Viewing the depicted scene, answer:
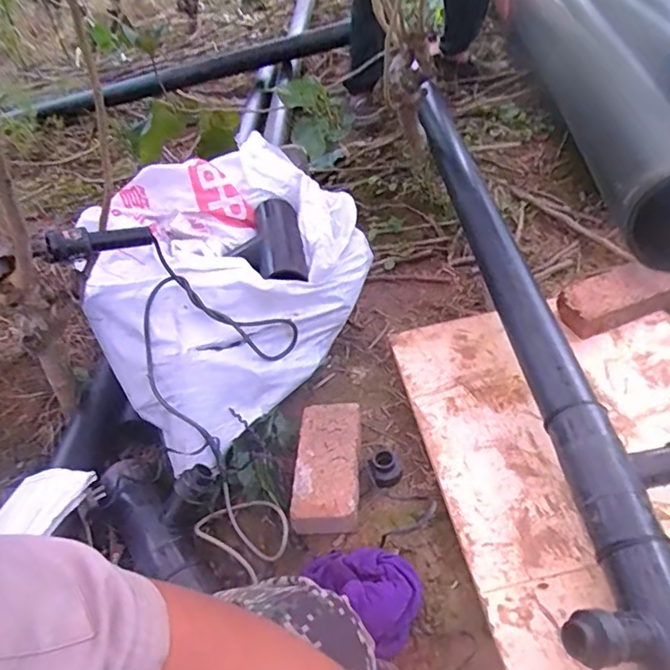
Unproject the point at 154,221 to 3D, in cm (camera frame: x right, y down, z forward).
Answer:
(-37.9, -23.7, 113.5)

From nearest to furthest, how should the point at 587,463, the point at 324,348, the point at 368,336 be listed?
the point at 587,463, the point at 324,348, the point at 368,336

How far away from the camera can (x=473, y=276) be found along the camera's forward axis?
1329mm

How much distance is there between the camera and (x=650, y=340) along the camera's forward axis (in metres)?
1.045

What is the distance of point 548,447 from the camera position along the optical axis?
91.0 cm

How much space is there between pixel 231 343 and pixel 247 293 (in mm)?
98

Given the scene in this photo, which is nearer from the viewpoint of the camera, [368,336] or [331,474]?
[331,474]

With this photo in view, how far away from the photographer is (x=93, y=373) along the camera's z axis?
1132 mm

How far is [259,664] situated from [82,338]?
3.820 feet

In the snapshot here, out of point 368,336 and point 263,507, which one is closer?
point 263,507

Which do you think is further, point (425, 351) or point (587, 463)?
point (425, 351)

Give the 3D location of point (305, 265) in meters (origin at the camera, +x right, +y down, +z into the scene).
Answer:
(-0.059, -0.138, 1.076)

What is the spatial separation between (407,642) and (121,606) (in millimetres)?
619

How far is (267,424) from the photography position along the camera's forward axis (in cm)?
101.1

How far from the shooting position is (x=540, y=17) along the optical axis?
1.615 meters

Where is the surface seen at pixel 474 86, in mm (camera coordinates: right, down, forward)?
(537, -960, 2088)

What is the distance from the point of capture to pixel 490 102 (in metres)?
1.970

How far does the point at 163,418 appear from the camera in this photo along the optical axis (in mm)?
986

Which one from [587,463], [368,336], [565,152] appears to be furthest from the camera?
[565,152]

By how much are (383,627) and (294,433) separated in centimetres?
41.1

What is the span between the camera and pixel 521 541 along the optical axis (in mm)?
814

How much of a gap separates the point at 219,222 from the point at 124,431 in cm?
46.9

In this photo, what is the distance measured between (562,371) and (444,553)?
345 mm
